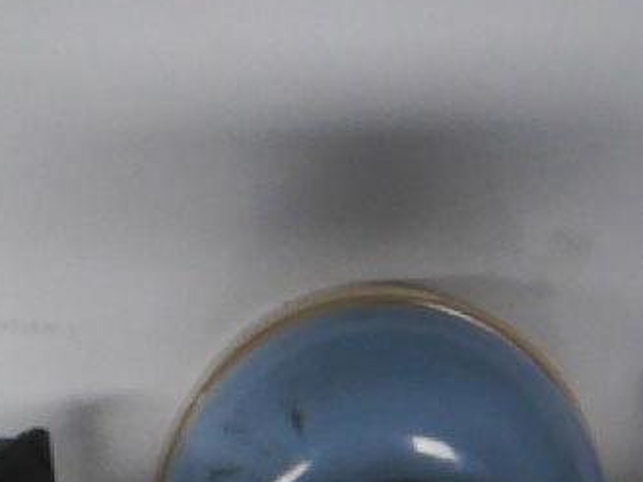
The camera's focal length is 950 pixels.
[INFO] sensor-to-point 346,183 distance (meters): 0.15
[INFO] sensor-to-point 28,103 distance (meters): 0.15
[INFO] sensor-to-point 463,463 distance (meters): 0.11
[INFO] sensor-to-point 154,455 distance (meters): 0.14
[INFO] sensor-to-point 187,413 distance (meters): 0.14
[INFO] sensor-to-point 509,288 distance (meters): 0.15
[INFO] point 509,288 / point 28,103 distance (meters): 0.08
